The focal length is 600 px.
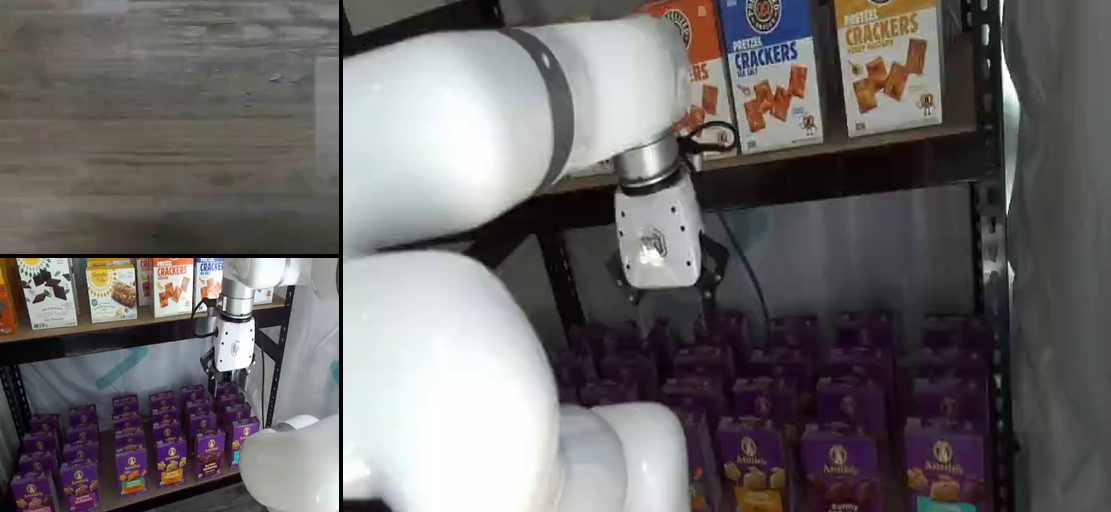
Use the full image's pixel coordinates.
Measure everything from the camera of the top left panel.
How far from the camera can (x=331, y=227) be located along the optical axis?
30.74 inches

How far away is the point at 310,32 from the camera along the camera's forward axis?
0.781 m

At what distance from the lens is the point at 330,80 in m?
0.779

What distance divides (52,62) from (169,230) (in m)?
0.272

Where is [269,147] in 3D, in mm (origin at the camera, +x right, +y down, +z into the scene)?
(133, 28, 788)

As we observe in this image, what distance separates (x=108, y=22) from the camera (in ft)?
2.647

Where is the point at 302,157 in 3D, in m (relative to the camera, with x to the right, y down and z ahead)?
(0.176, 0.041, 0.784)

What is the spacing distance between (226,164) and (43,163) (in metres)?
0.244

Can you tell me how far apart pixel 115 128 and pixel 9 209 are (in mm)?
179

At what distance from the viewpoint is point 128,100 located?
0.805 meters

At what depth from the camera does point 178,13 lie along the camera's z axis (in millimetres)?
798

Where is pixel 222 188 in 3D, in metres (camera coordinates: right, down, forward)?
(0.069, 0.082, 0.794)

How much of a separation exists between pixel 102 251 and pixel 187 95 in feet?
0.779

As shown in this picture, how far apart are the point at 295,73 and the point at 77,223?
352 millimetres

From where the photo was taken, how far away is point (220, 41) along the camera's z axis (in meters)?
0.793

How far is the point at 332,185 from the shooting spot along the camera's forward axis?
2.560 ft

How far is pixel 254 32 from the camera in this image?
0.788 m

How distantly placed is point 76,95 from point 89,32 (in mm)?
85
